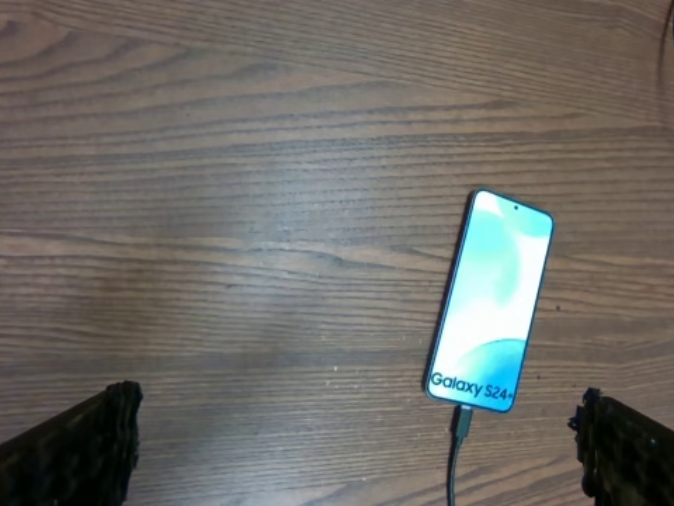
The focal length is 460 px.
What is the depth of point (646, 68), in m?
0.409
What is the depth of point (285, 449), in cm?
29.9
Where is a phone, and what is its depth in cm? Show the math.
Location: (489, 304)
Opposite edges: (466, 404), (515, 201)
Apparent size = √((515 - 466)² + (404 - 201)²) = 209 px
Physical size ≈ 15.6 cm
Depth = focal length × physical size / apparent size = 460 × 15.6 / 209 = 34.3 cm
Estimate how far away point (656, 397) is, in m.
0.401
